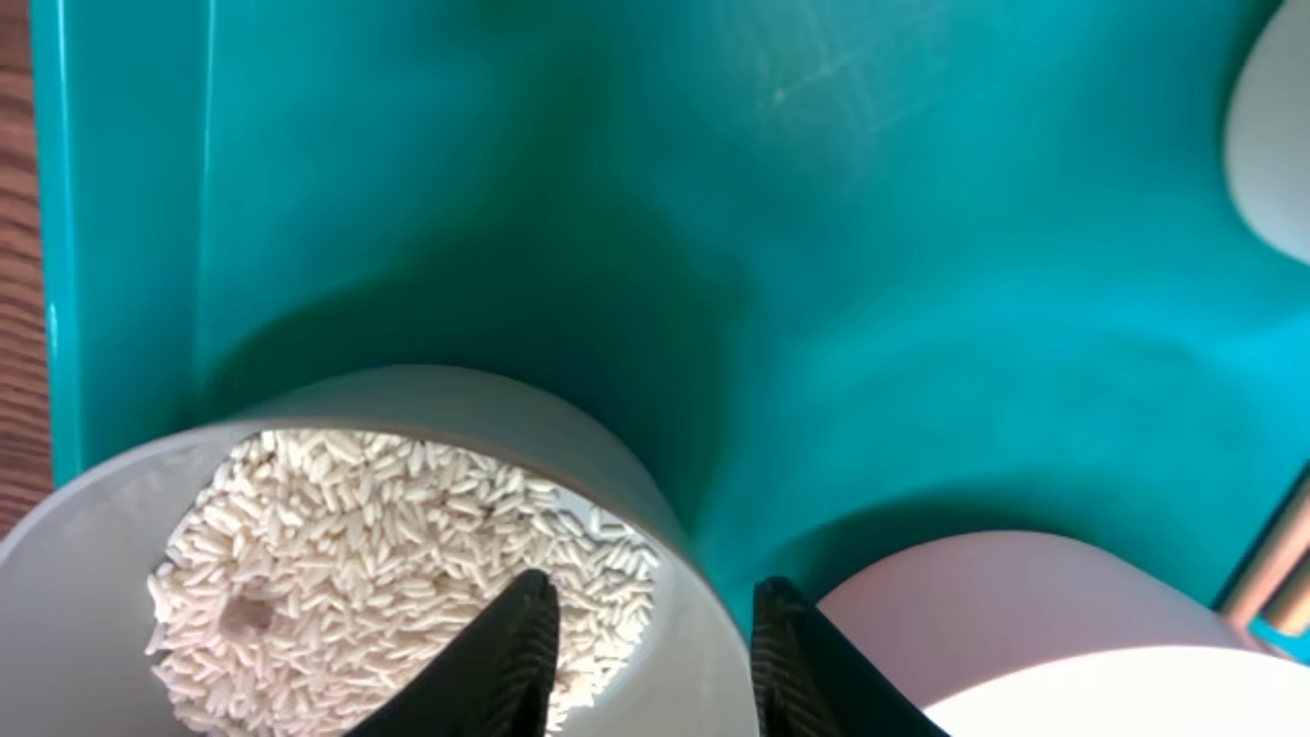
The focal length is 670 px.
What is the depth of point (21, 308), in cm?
12.4
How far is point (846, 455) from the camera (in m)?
0.142
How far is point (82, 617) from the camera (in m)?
0.106
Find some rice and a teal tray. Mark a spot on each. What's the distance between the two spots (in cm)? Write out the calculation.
Rice: at (353, 539), depth: about 12.5 cm
Teal tray: at (834, 228), depth: about 12.3 cm
Offset across the image: about 10.8 cm
Depth offset = 12.5 - 12.3 = 0.2 cm
Straight-line distance = sqrt(offset across the image^2 + depth offset^2) = sqrt(10.8^2 + 0.2^2) = 10.8 cm
